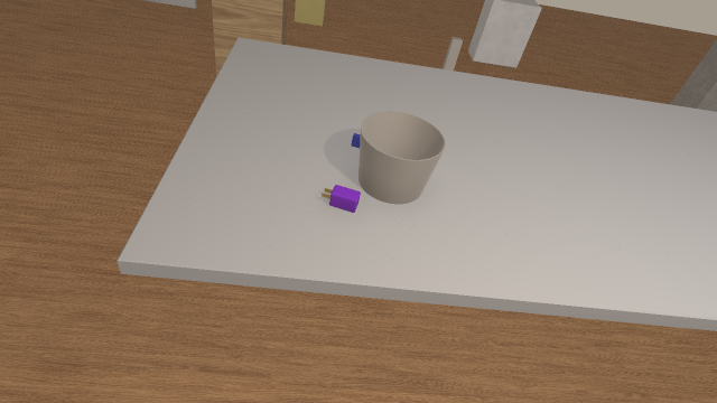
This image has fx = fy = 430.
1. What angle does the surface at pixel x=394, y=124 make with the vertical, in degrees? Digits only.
6
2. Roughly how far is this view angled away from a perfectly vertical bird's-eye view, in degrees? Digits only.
49
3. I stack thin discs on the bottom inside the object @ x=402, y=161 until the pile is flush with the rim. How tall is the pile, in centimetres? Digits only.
9.1
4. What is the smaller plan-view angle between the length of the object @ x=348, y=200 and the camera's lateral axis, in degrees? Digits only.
15
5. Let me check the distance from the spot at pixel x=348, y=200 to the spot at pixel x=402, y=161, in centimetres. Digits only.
9.9
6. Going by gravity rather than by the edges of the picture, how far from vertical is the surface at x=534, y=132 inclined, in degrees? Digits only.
90
